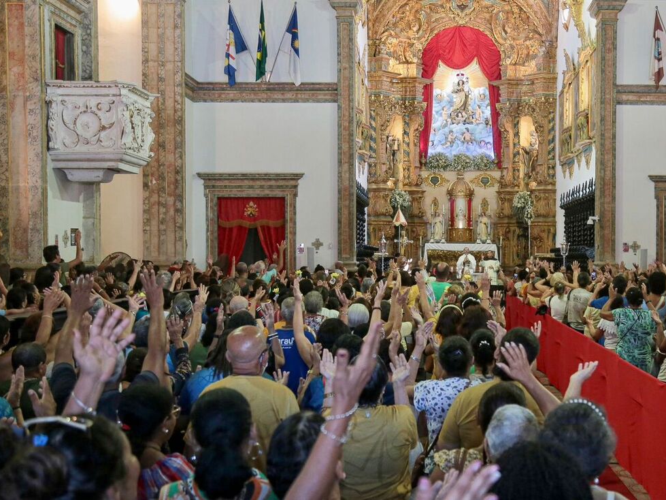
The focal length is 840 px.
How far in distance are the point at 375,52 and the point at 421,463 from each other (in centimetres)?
2877

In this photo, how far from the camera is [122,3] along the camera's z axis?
18.3 meters

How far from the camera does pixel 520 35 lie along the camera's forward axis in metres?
32.8

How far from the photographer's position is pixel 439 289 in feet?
37.8

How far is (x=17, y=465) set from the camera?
220 centimetres

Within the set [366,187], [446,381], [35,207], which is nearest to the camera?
[446,381]

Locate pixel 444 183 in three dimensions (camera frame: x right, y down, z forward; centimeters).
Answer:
(454, -270, 3407)

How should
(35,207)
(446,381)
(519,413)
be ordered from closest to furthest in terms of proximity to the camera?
1. (519,413)
2. (446,381)
3. (35,207)

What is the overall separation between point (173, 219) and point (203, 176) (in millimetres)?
2247

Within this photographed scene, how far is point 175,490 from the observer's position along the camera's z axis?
299 cm

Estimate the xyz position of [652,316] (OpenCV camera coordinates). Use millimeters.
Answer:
(3100, 644, 8135)

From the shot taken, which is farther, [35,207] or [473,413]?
[35,207]

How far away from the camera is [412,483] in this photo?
4.41m

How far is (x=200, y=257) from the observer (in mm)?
21453

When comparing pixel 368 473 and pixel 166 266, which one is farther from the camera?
pixel 166 266

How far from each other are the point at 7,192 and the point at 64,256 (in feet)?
4.85

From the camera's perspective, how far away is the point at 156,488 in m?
3.23

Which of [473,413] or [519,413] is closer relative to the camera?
[519,413]

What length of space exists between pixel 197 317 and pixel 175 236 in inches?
509

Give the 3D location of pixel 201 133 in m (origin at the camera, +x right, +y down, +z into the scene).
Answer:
(-3.38, -2.97, 21.50)

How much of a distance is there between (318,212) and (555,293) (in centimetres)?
966

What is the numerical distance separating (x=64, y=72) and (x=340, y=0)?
9534mm

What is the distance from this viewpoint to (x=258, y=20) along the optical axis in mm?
21446
